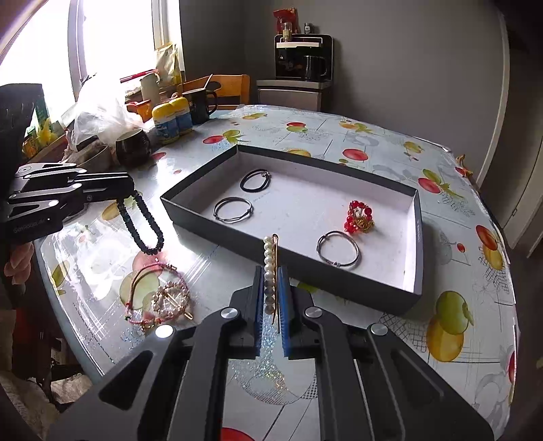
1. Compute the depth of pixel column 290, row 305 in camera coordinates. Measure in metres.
Depth: 0.085 metres.
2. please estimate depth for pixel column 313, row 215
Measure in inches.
10.0 inches.
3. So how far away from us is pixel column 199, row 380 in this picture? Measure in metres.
0.044 metres or so.
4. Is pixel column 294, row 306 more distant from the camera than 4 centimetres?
Yes.
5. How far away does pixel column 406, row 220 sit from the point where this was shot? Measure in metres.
Roughly 0.238 metres from the viewpoint.
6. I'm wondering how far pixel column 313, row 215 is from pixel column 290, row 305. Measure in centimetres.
Roughly 17.9 centimetres in a straight line.
